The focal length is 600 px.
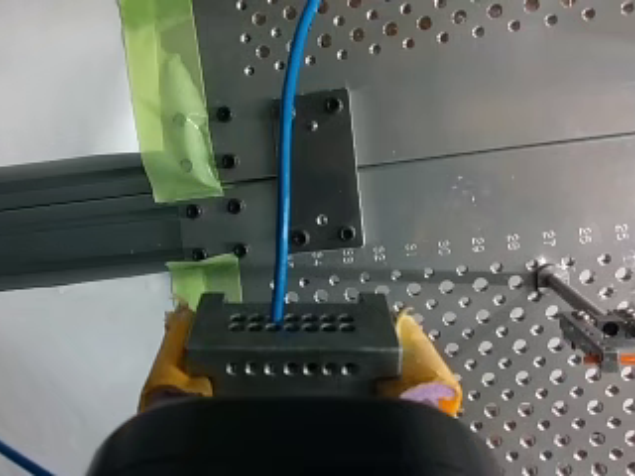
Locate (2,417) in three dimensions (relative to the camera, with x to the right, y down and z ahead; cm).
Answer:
(-24.2, 13.8, 44.5)

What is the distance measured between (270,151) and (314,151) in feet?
0.096

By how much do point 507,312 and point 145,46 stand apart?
0.287 m

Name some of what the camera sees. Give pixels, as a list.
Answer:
- connector (292, 334)
- blue cable (286, 179)

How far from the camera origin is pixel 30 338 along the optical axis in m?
0.430

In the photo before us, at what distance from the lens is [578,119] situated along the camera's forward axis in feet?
1.175

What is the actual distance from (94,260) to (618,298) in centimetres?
34.4

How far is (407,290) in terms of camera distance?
1.259ft

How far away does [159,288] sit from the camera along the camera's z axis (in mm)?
409

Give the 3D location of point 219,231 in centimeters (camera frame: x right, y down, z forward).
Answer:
(-6.6, -0.5, 39.8)

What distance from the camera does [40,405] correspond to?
17.18 inches

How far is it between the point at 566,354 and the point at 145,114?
0.306m

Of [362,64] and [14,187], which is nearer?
[362,64]

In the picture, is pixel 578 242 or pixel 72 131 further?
pixel 72 131

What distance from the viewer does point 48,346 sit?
42.8cm

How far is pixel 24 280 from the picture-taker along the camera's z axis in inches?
16.93

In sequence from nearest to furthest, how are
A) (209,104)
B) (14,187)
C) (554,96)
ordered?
(554,96)
(209,104)
(14,187)

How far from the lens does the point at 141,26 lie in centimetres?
39.2
